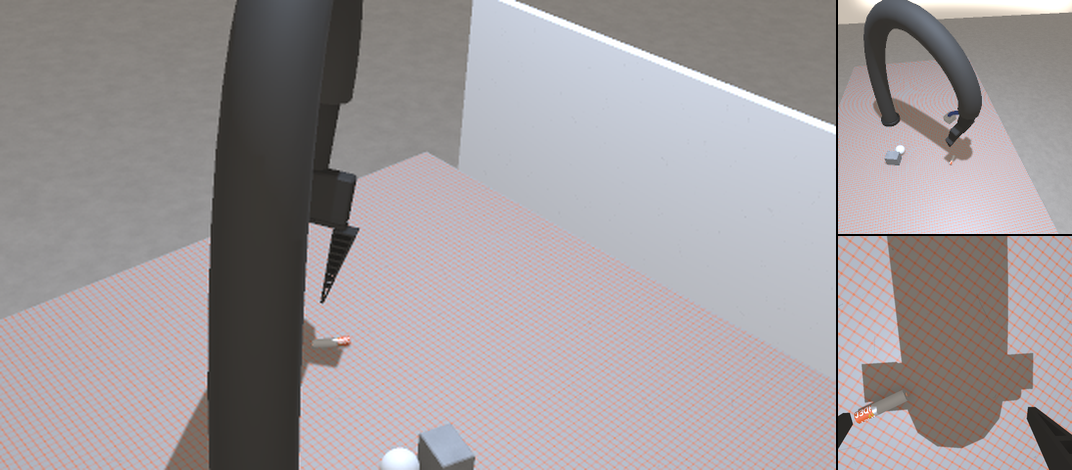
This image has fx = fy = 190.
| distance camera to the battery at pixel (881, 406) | 15.5 centimetres |
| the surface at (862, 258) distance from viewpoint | 15.6 centimetres |
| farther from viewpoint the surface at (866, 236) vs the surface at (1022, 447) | the surface at (1022, 447) |
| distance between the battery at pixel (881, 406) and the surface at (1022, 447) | 13.6 centimetres |
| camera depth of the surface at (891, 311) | 16.1 centimetres |
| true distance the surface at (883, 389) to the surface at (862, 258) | 11.0 centimetres |
